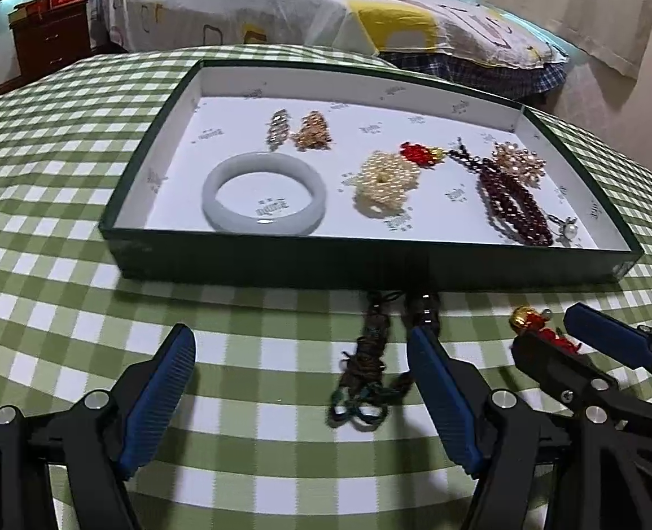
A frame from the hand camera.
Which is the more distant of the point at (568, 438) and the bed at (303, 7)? the bed at (303, 7)
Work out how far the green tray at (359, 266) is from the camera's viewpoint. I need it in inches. around 5.8 inches
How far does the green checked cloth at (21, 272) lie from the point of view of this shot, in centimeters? around 13.3 centimeters
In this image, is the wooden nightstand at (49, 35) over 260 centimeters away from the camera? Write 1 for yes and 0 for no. 0
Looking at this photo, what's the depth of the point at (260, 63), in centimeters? around 25.8 centimeters
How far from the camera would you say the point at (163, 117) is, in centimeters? around 18.6 centimeters
